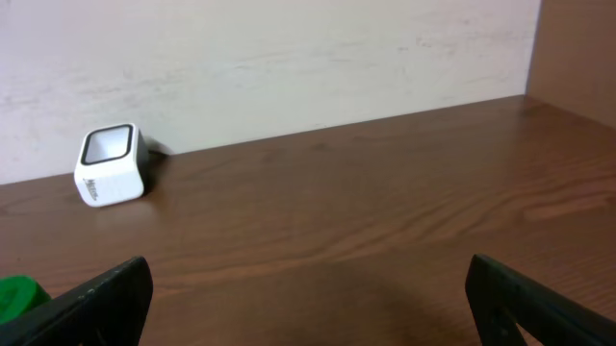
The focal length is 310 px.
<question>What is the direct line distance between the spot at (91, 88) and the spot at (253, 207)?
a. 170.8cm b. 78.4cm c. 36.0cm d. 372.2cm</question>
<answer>c</answer>
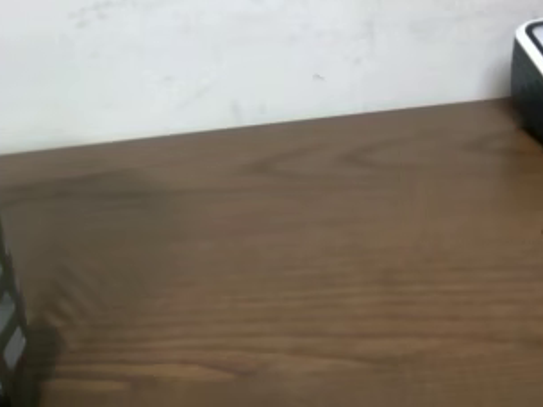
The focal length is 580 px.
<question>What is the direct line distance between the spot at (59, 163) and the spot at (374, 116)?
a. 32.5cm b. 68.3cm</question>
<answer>a</answer>
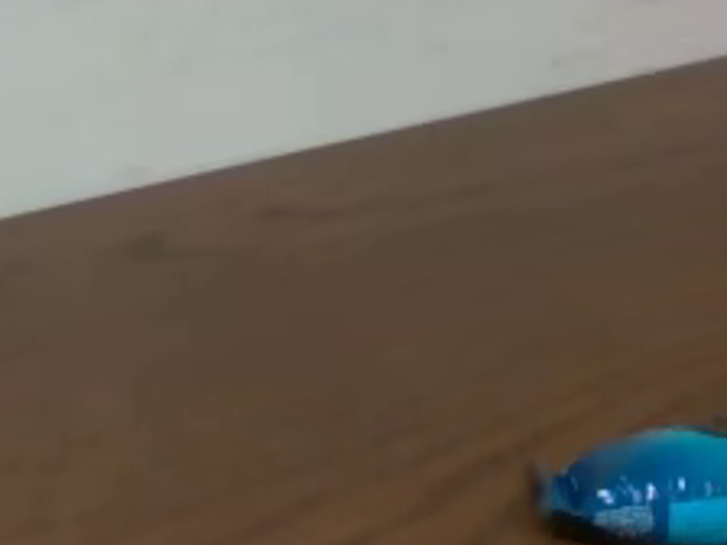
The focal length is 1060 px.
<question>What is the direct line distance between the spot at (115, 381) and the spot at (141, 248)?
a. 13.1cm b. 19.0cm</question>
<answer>a</answer>
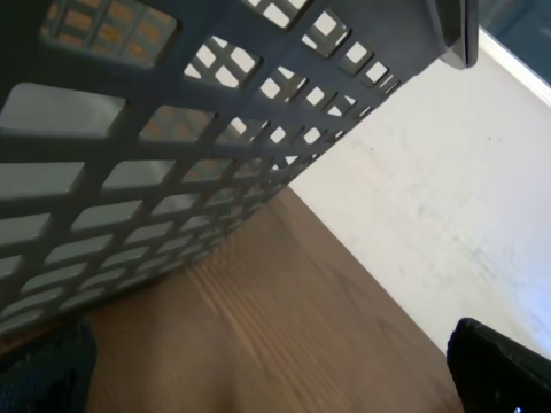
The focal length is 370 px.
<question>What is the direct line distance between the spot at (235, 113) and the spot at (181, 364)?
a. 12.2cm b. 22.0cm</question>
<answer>b</answer>
